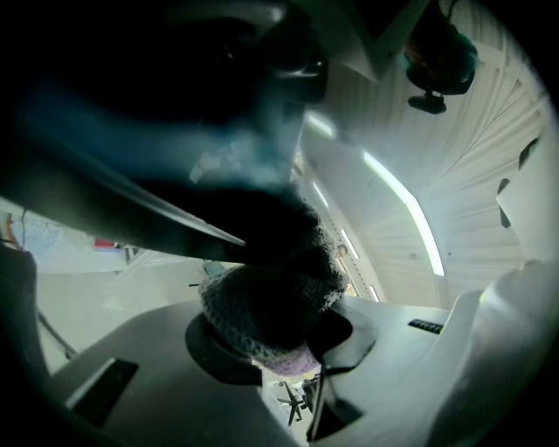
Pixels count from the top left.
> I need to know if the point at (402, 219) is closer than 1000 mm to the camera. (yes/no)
No
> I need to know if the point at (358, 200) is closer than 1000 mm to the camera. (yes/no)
No
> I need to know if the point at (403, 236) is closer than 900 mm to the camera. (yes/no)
No
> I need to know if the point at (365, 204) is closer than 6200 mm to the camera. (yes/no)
Yes
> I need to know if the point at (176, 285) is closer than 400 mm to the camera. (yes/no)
No
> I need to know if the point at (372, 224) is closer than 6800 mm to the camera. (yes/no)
Yes
